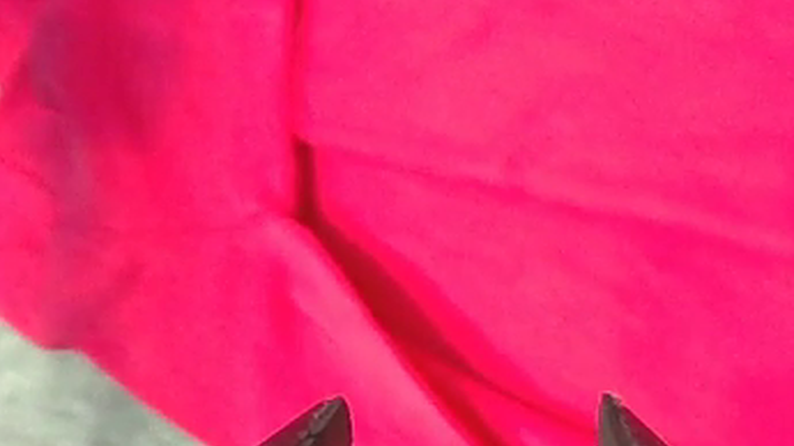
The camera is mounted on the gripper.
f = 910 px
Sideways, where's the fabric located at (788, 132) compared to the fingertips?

Right 7.3 centimetres

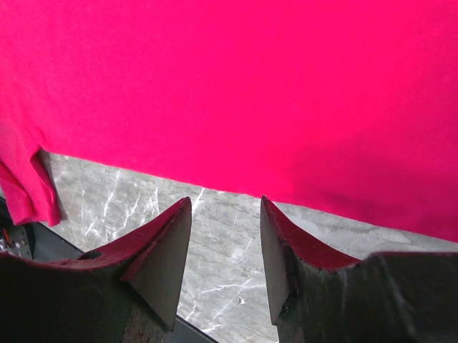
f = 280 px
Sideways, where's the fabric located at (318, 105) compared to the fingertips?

Right 5.1 centimetres

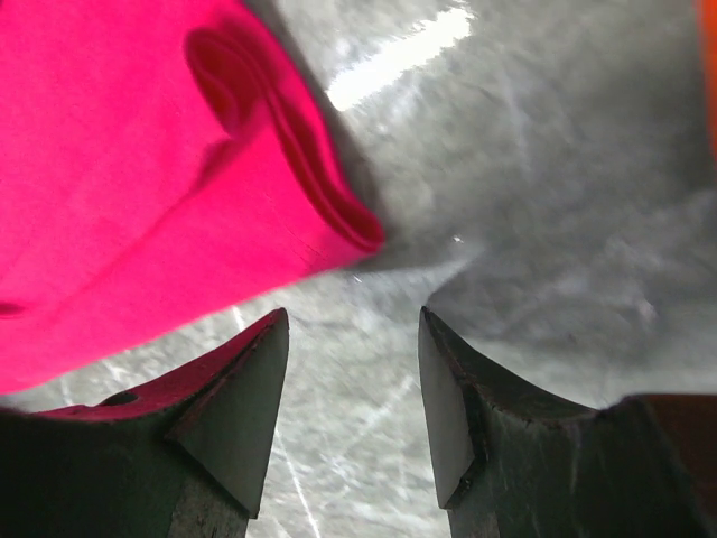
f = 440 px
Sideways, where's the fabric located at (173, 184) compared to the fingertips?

Left 6.3 centimetres

